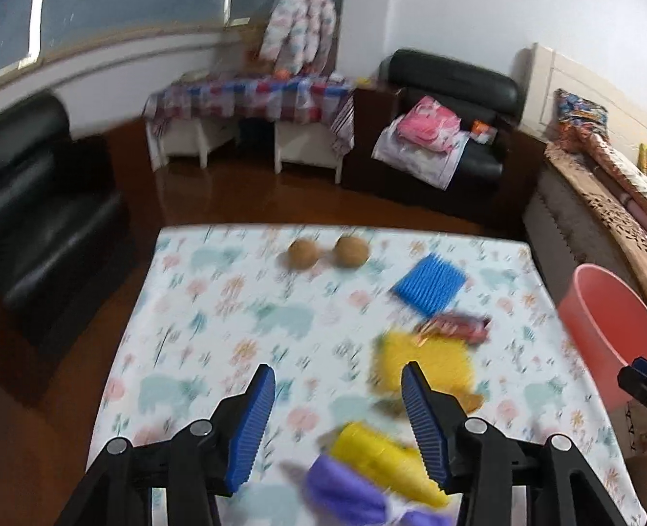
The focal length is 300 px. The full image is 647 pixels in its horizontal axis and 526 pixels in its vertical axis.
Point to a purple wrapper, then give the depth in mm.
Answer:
(368, 501), 137 mm

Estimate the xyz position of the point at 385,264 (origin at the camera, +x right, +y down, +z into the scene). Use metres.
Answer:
(0.073, 0.002, 0.350)

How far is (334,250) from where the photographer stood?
0.334 meters

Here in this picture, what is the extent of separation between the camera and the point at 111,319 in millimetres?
835

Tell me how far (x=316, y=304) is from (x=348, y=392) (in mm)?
99

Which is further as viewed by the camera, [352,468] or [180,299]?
[180,299]

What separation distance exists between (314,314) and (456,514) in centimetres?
22.1

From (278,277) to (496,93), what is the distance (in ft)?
5.936

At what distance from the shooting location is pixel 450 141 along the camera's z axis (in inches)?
46.62

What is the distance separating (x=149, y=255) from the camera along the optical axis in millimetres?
1055

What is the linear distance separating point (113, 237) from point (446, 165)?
1346mm

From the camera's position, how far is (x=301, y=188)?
154.7cm

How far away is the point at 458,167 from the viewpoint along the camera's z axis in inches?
48.06

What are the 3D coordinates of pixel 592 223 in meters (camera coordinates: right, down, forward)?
(0.859, -0.158, 0.678)

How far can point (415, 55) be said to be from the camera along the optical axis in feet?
4.802

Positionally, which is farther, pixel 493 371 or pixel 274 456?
pixel 493 371

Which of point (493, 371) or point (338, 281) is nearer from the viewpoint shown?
point (493, 371)

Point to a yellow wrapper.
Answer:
[387,462]

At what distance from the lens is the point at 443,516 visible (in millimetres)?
124
